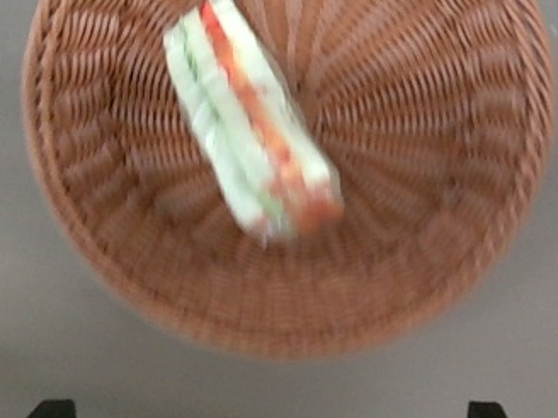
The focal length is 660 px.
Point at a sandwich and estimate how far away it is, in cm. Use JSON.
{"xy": [250, 114], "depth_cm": 32.3}
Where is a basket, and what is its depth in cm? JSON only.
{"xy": [458, 209], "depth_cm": 41.6}
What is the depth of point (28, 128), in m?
0.363
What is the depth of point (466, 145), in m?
0.412
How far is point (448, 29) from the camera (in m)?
0.396
